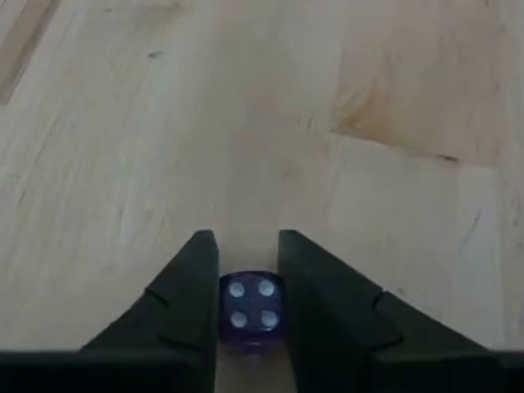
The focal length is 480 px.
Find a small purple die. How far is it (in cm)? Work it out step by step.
Location: (249, 309)
Endpoints: (251, 271), (251, 352)
Apparent size = 352 − 271 = 81 px
Real size ≈ 1.5 cm
Distance from the camera = focal length × real size / apparent size = 480 × 1.5 / 81 = 8.9 cm
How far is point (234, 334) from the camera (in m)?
0.09
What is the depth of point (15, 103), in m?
0.12
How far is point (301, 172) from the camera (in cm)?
11.1
